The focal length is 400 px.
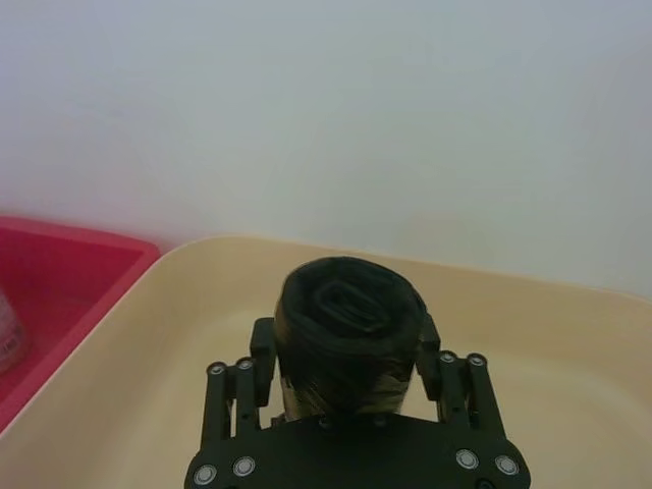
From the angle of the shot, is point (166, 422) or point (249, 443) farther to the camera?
point (166, 422)

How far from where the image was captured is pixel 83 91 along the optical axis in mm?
263

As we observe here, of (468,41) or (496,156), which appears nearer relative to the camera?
(468,41)

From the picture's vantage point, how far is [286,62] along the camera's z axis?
223 mm

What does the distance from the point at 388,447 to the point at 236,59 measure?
0.700 feet

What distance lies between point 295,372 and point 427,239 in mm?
170

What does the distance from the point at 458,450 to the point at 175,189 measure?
261mm

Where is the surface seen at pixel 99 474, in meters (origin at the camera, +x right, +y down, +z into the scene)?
(-0.129, 0.130, 0.224)

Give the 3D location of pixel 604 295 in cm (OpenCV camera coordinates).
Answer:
(17.6, 3.3, 25.3)

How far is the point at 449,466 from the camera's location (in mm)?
100

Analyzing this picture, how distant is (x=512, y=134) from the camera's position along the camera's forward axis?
22.2 centimetres

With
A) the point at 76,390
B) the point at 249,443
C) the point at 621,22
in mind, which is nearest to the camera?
the point at 249,443

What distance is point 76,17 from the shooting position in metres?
0.23

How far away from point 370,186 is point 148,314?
0.17 metres

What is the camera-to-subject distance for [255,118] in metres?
0.25

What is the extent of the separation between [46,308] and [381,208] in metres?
0.27

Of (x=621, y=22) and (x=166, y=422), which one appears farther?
(x=166, y=422)

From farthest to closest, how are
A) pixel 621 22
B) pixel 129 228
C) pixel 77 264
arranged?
pixel 129 228, pixel 77 264, pixel 621 22

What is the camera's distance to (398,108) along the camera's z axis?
226 mm

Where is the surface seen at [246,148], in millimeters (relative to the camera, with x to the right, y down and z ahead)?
(-54, -63, 263)

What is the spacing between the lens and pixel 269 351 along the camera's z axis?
0.501 feet

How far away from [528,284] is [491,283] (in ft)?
0.07

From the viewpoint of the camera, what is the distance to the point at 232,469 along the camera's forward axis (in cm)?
10.1
